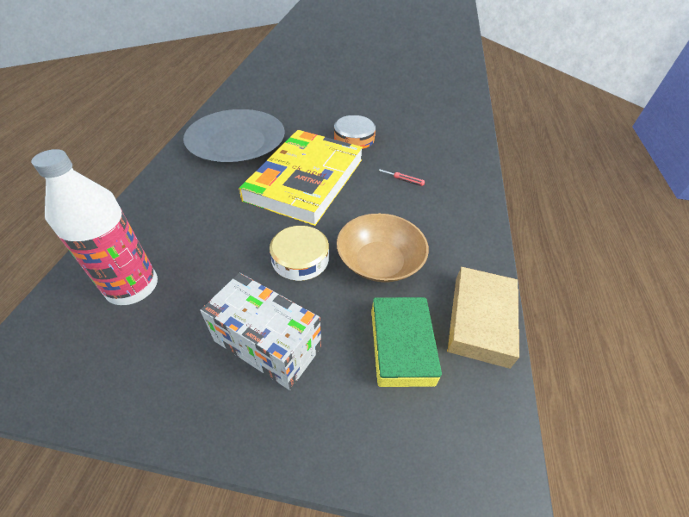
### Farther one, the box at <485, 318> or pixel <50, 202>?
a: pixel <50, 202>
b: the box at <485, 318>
b

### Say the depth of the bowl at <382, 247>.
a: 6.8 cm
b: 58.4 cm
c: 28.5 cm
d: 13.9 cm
b

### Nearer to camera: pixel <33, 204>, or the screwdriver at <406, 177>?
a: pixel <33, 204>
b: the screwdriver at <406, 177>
b

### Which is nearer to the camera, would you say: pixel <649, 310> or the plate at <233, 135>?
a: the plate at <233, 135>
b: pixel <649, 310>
a

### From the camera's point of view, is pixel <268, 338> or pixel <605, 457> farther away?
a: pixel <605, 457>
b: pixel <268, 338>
a

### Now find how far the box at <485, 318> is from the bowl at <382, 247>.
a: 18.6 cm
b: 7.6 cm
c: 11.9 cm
a

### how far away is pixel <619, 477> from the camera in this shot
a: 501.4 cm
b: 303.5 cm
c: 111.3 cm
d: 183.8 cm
c

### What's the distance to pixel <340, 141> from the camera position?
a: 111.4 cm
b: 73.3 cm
b

